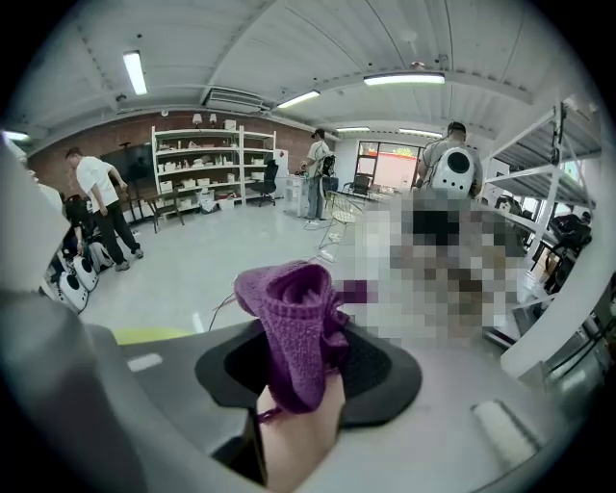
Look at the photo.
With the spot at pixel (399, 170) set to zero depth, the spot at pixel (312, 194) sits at -1.96 metres.
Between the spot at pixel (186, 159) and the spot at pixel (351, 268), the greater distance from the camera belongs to the spot at pixel (186, 159).
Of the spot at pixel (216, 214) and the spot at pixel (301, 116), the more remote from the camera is the spot at pixel (301, 116).
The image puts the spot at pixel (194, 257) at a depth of 1.49 metres.
